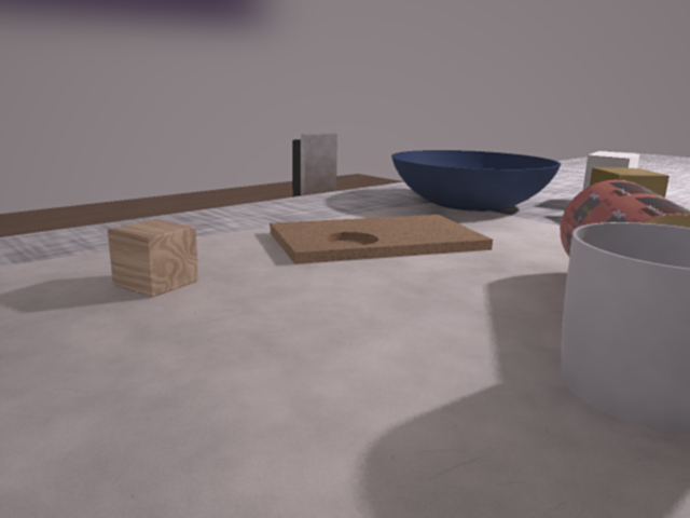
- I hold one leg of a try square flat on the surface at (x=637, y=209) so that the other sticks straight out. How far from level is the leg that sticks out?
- 66 deg
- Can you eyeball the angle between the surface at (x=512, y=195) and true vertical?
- 44 deg
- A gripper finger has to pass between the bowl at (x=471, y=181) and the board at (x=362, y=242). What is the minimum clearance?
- 4.2 centimeters
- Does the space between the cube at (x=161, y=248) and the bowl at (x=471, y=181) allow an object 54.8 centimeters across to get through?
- no
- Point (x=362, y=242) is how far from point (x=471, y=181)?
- 15.3 centimeters
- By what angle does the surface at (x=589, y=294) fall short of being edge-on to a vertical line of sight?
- 1 deg
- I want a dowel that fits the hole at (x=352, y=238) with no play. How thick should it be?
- 4.2 centimeters
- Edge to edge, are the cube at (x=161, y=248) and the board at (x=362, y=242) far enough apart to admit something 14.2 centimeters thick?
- no
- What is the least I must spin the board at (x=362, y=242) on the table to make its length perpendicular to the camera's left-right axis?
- 71 deg
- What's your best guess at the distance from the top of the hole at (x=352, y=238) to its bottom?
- 0.7 centimeters
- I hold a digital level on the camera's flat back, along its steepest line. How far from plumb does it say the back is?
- 17 deg
